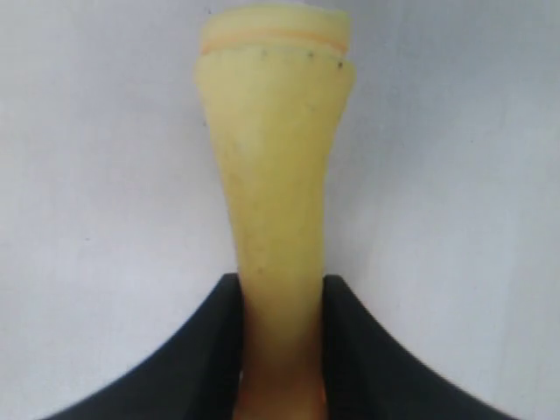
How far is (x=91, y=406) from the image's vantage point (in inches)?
2.37

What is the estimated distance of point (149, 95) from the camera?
148 millimetres

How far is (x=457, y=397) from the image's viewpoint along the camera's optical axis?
0.065m

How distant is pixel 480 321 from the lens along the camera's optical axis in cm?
15.8

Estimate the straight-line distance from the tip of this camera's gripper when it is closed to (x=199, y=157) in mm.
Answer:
60

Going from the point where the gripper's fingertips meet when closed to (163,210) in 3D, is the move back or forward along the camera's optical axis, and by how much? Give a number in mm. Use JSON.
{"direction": "forward", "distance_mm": 29}

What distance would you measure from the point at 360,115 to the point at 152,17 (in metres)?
0.078

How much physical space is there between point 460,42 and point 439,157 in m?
0.042

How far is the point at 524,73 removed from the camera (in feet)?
0.519

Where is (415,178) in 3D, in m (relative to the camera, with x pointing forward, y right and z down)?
(0.156, 0.049, -0.005)

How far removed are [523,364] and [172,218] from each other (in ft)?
0.451

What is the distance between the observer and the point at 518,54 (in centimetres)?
15.8

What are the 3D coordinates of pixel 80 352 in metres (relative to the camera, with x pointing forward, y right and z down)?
(0.147, -0.067, 0.054)

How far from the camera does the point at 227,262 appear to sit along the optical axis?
0.150 m

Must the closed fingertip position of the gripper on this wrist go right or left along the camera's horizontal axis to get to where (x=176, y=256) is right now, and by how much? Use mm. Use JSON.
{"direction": "left", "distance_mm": 37}

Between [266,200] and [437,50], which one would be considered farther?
[437,50]

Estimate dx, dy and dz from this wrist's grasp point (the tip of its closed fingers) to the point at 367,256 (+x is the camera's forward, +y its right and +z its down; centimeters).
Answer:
(3.5, 3.0, -0.8)

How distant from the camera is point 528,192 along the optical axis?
159 millimetres

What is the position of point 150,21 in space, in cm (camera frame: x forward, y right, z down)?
(14.6, -4.3, -5.7)

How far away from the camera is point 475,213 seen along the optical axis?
157mm

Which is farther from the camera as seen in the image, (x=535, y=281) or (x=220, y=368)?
(x=535, y=281)

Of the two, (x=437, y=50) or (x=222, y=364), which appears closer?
(x=222, y=364)

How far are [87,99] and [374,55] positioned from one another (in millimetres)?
100

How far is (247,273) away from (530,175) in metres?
0.115

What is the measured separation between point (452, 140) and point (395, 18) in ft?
0.157
